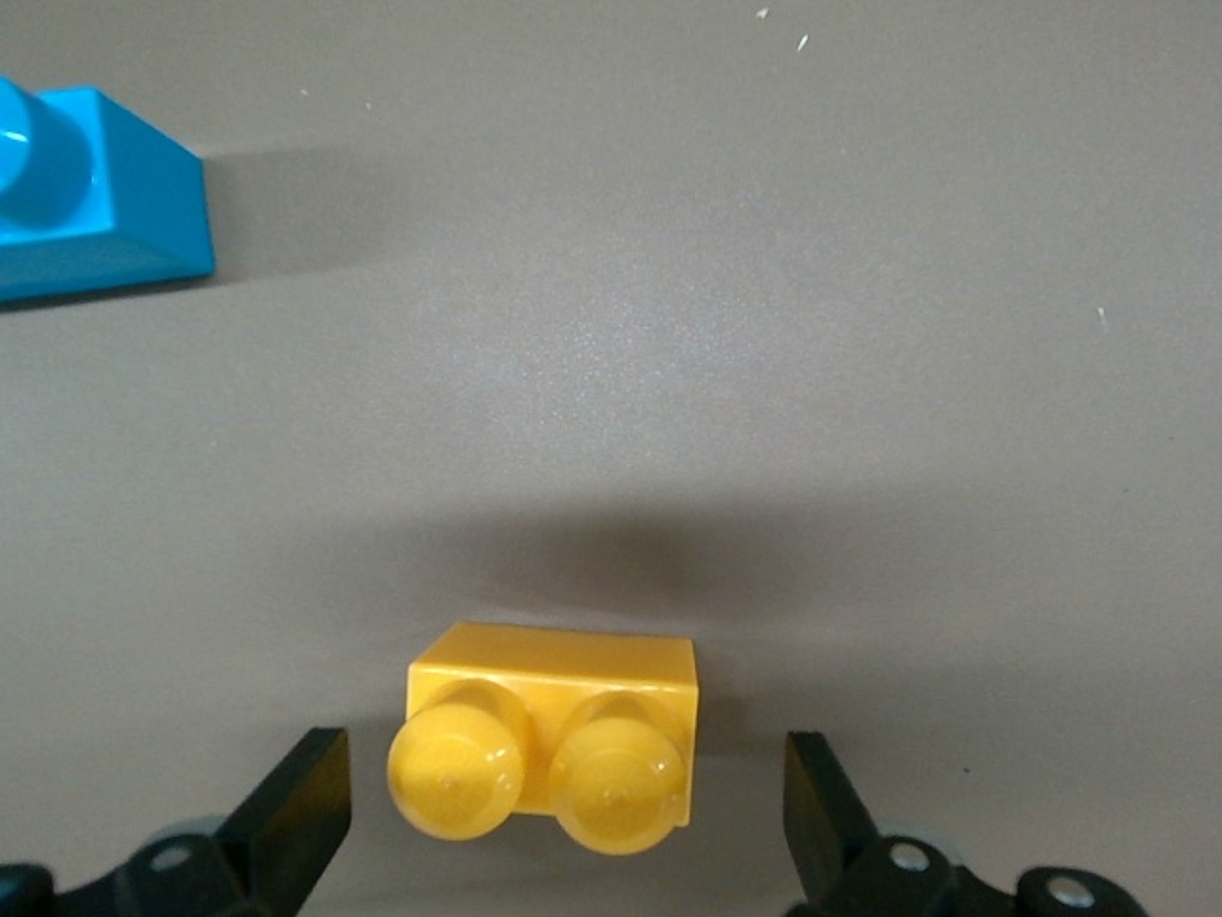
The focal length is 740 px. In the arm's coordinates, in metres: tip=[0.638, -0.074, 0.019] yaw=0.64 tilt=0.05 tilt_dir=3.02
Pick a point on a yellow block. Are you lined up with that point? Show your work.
Yellow block: at (550, 734)
Spot straight below the gripper: (570, 746)
Error right in the picture ~ -0.005 m
Error up in the picture ~ 0.001 m
Picture right, in the arm's axes = (cos(yaw), sin(yaw)) = (cos(0.64), sin(0.64)) = (0.802, 0.597)
Picture up, in the arm's axes = (-sin(yaw), cos(yaw)) = (-0.597, 0.802)
Move = error right * picture right + error up * picture up = -0.005 * (0.802, 0.597) + 0.001 * (-0.597, 0.802) = (-0.005, -0.002) m
New position = tip + move = (0.638, -0.074) + (-0.005, -0.002) = (0.633, -0.076) m
Length of the move = sqrt((-0.005)**2 + (-0.002)**2) = 0.005 m
Lined up (within 0.02 m)? 0.005 < 0.02, so yes
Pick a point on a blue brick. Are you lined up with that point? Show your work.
Blue brick: at (96, 190)
Spot straight below the gripper: (570, 746)
Error right in the picture ~ -0.097 m
Error up in the picture ~ 0.123 m
Picture right, in the arm's axes = (cos(yaw), sin(yaw)) = (cos(0.64), sin(0.64)) = (0.802, 0.597)
Picture up, in the arm's axes = (-sin(yaw), cos(yaw)) = (-0.597, 0.802)
Move = error right * picture right + error up * picture up = -0.097 * (0.802, 0.597) + 0.123 * (-0.597, 0.802) = (-0.151, 0.041) m
New position = tip + move = (0.638, -0.074) + (-0.151, 0.041) = (0.487, -0.033) m
Length of the move = sqrt((-0.151)**2 + 0.041**2) = 0.156 m
Lined up (within 0.02 m)? 0.156 >= 0.02, so no
